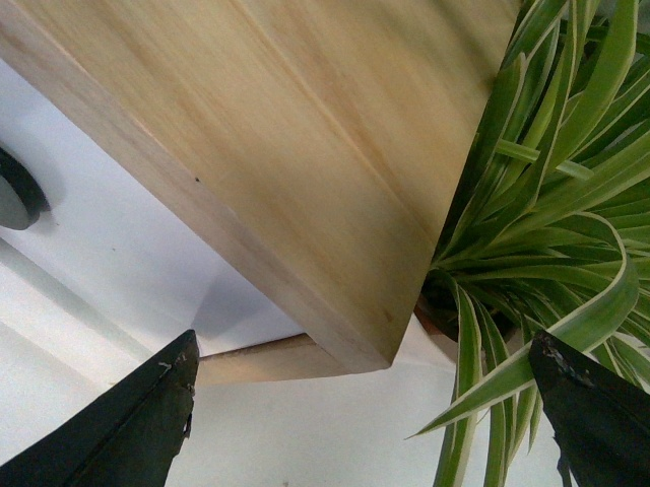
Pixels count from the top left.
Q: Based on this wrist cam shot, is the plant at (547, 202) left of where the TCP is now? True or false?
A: false
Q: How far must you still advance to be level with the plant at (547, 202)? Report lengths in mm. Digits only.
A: 96
